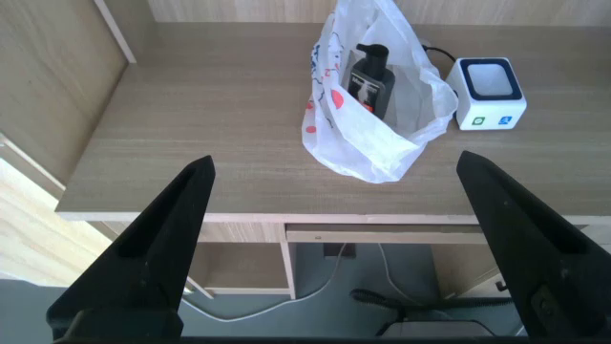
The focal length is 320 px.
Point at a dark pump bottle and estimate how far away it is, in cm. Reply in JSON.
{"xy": [370, 81], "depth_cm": 44.2}
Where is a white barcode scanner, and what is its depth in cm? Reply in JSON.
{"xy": [489, 93], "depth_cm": 48.4}
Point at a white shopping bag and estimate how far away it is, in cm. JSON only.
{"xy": [365, 138], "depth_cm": 40.8}
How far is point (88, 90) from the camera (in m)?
0.513
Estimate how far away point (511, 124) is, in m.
0.504
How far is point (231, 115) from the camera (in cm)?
52.7
